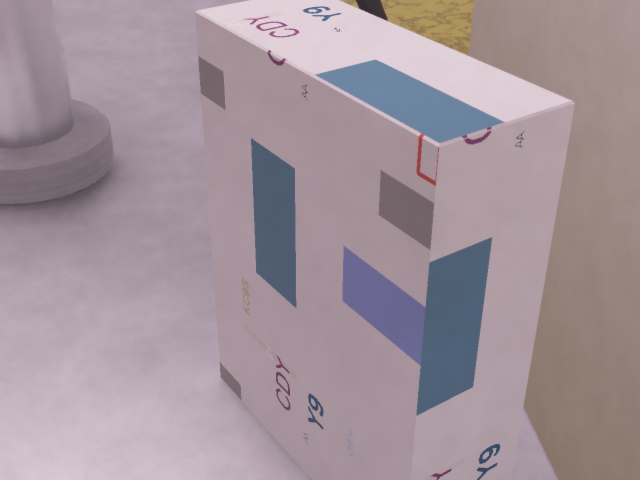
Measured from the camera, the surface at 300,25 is 359 mm away.
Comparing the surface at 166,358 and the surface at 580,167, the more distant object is the surface at 580,167.
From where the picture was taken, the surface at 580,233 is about 1107 mm away.
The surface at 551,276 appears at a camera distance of 1213 mm.
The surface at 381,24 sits 361 mm from the camera.
